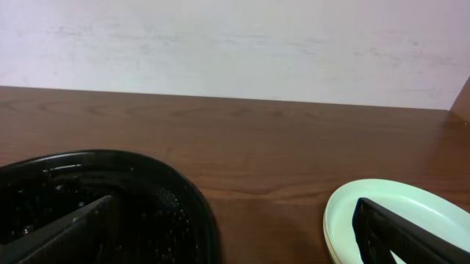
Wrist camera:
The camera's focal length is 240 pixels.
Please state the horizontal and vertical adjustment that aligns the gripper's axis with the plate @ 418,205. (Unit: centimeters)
right by 23.9 centimetres and down by 14.3 centimetres
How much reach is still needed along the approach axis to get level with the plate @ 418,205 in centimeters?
16.7 centimetres
